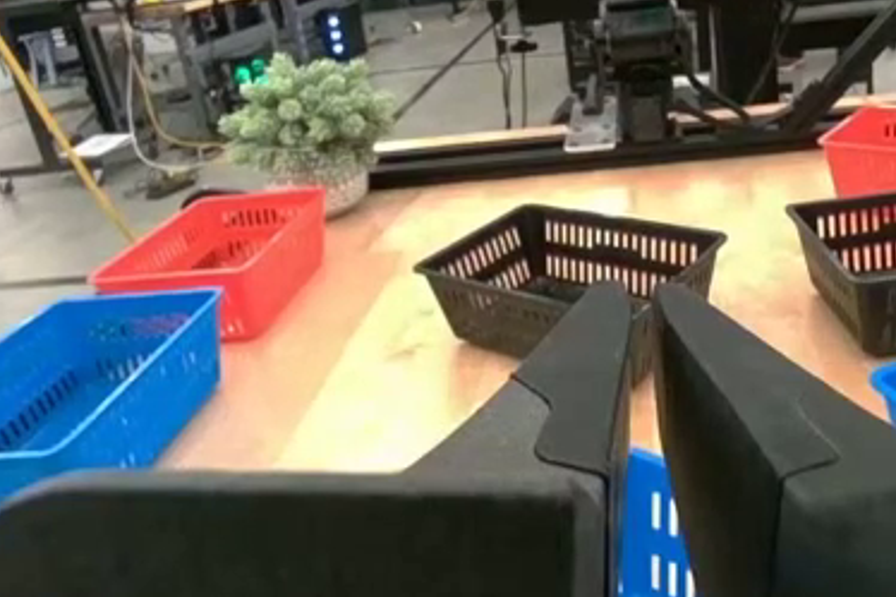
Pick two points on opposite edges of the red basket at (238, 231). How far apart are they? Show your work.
Real span ≈ 15.4 cm
Edge pixels: (92, 280), (318, 260)
Span in pixels = √((318 − 92)² + (280 − 260)²) = 227 px
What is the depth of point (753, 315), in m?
0.475
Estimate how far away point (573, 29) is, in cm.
122.6
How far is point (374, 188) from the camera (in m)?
0.793
